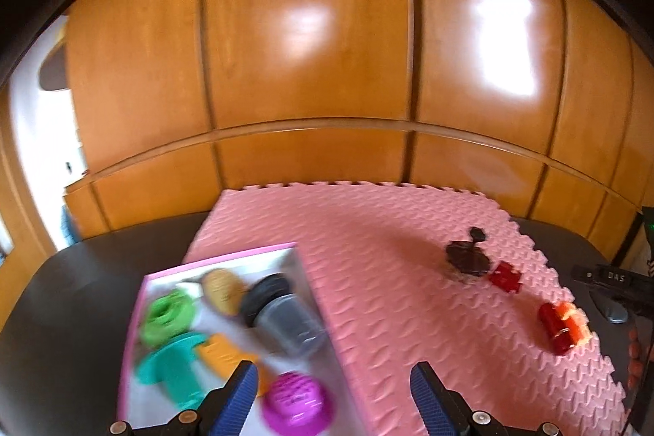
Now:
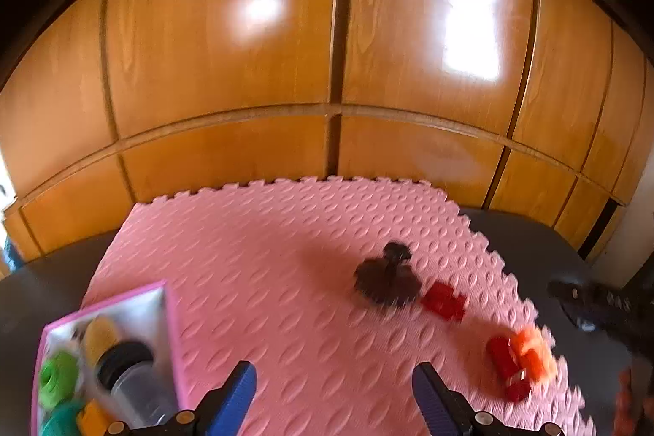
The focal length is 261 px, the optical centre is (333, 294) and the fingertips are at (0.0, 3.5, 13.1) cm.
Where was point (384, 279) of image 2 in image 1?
[467, 254]
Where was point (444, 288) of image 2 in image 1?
[507, 266]
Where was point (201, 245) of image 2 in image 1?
[308, 224]
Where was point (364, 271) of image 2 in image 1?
[452, 248]
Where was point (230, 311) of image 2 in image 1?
[350, 271]
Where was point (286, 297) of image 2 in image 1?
[393, 265]
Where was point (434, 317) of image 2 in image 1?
[499, 289]
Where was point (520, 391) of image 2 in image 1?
[565, 343]
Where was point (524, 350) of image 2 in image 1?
[565, 317]
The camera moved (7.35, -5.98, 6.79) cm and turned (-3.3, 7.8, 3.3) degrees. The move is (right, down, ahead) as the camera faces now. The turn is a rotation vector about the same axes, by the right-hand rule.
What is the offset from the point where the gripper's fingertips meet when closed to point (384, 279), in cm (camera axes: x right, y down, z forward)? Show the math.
Same point in image 1: (467, 254)
Lens distortion: too large to triangulate
Depth by eye ≈ 23.2 cm
Right of the camera = (x - centre x) · depth / focal length = (384 - 333) · 23.2 / 261 = 4.5 cm
Down from the camera = (y - centre y) · depth / focal length = (279 - 294) · 23.2 / 261 = -1.3 cm
From the fingertips = (right, down, depth) - fingertips = (4.5, -1.3, 23.2) - (0.0, 3.5, 13.1) = (4.5, -4.8, 10.1) cm
Between the fingers? no
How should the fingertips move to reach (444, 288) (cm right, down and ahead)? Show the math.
Same point in image 1: (507, 266)
Lens distortion: too large to triangulate
Depth by eye ≈ 23.8 cm
Right of the camera ≈ 10.9 cm
Down from the camera ≈ -0.6 cm
From the fingertips = (right, down, depth) - fingertips = (10.9, -0.6, 23.8) - (0.0, 3.5, 13.1) = (10.9, -4.1, 10.7) cm
Between the fingers? no
